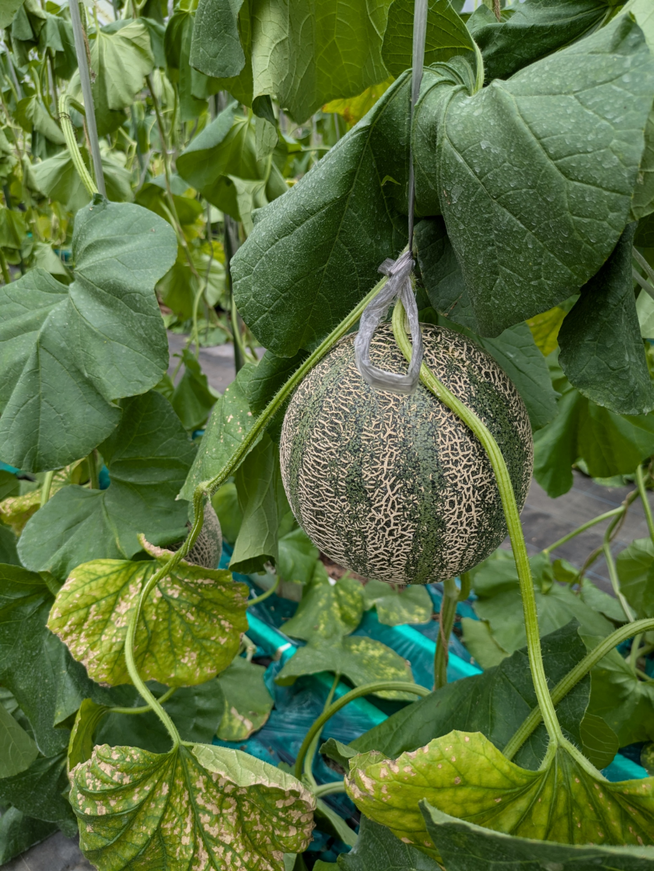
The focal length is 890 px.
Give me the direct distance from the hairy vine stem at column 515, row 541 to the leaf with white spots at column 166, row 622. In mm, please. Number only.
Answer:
294
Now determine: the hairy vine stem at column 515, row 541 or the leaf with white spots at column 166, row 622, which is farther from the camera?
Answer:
leaf with white spots
